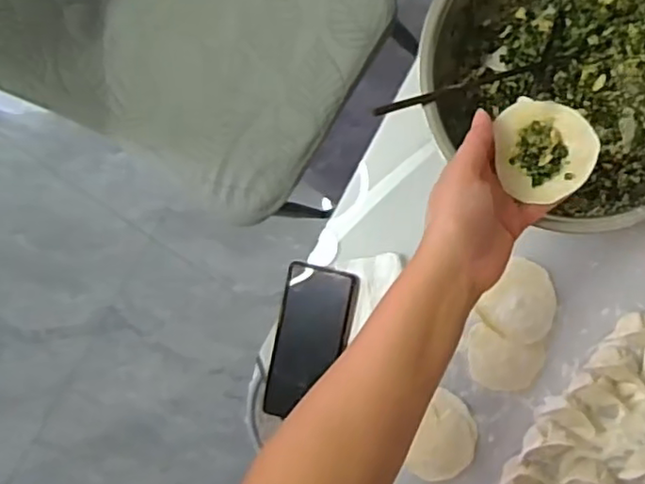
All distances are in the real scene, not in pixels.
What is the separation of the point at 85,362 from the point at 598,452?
1.421 metres

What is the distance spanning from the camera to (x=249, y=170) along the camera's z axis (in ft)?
3.439

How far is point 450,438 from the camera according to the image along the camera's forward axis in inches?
25.44

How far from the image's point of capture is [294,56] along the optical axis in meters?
1.008

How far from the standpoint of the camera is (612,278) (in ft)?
1.946

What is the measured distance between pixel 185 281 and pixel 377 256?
1.023 metres

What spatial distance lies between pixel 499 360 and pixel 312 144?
1.703ft

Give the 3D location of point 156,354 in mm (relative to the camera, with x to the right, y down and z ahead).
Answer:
(-412, 286, 1738)

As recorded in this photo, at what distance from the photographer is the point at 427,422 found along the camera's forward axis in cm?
65.7

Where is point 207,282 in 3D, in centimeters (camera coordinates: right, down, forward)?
(-27.2, 9.7, 163.7)

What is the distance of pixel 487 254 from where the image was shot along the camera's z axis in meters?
0.421

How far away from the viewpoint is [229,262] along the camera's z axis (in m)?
1.651

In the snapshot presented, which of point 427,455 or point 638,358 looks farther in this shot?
point 427,455

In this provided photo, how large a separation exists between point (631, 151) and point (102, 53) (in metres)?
0.821

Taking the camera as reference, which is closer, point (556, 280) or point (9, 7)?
point (556, 280)

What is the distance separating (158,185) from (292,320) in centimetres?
111.3

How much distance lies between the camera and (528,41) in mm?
595

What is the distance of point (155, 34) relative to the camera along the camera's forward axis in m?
1.047

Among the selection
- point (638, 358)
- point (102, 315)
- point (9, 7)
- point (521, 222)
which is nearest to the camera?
point (521, 222)

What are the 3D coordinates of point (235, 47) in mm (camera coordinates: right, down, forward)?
(-131, -304, 1027)

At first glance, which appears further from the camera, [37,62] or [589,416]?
[37,62]

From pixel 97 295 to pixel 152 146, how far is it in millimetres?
730

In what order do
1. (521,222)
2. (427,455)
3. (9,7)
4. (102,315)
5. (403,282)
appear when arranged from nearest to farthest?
(403,282), (521,222), (427,455), (9,7), (102,315)
